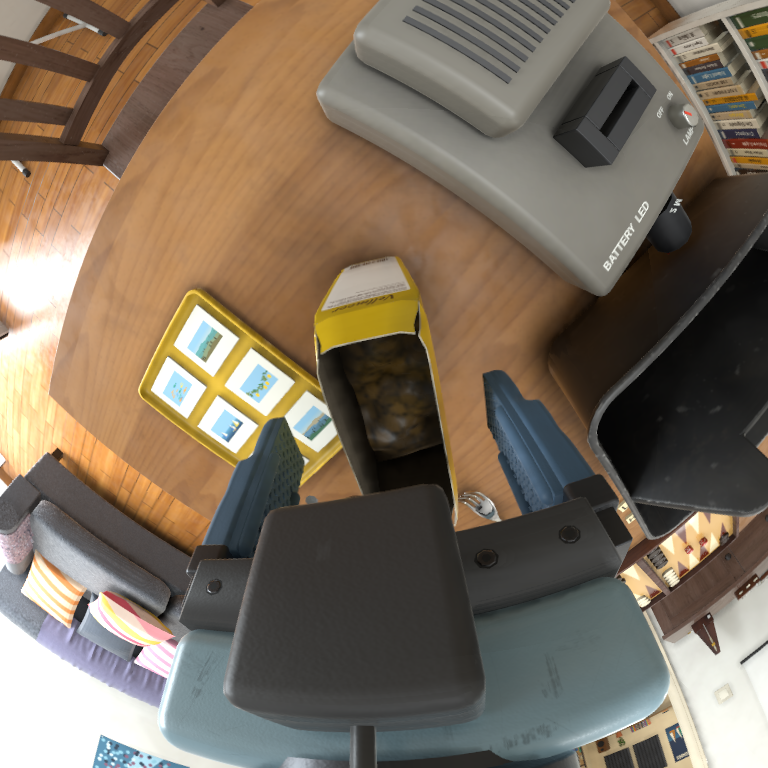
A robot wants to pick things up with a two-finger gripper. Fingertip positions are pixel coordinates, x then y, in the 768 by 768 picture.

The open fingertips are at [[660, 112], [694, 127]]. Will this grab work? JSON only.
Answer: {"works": true}

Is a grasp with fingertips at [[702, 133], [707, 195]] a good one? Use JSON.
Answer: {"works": false, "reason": "misses"}

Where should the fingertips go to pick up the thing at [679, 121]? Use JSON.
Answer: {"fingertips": [[668, 91], [686, 142]]}

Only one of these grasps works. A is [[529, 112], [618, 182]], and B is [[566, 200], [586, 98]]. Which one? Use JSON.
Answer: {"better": "A", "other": "finger_hits_object"}

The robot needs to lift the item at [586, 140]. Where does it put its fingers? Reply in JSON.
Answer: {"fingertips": [[559, 68], [634, 155]]}

